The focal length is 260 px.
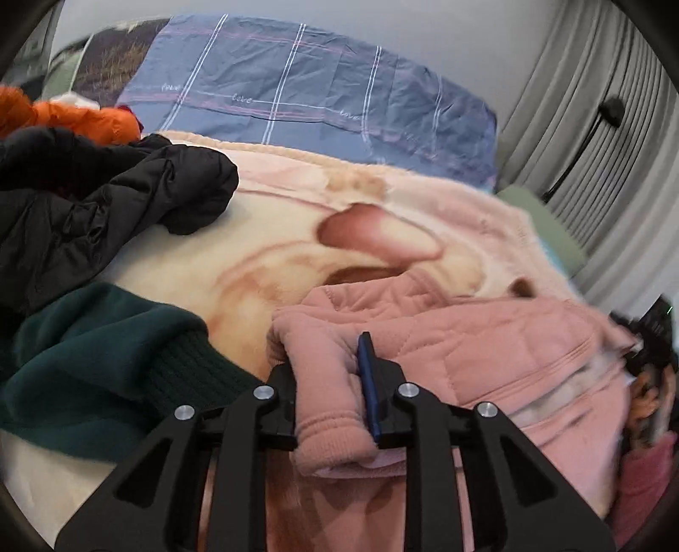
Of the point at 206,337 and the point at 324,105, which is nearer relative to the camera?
the point at 206,337

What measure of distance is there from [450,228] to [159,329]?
494 millimetres

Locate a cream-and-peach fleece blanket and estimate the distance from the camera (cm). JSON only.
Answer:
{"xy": [263, 238], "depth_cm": 25.1}

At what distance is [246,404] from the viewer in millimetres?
70

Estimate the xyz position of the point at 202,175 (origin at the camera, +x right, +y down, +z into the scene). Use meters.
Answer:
(-0.119, -0.091, 0.201)

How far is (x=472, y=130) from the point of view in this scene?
89.1 centimetres

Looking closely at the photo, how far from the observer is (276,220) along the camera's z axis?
0.279m

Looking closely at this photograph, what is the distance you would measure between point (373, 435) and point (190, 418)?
0.055 metres

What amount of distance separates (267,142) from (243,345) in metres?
0.640

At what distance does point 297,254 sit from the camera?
0.249 m

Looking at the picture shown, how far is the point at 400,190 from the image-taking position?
19.34 inches

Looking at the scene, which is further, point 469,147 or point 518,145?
point 518,145

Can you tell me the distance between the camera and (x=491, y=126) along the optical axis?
2.979 feet

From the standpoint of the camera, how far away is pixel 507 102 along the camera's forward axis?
0.970m

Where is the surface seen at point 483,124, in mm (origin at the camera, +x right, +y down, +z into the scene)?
(675, -695, 897)

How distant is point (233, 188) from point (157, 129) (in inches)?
22.24

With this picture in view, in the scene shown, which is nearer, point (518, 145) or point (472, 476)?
point (472, 476)

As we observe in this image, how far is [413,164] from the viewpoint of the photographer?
816mm
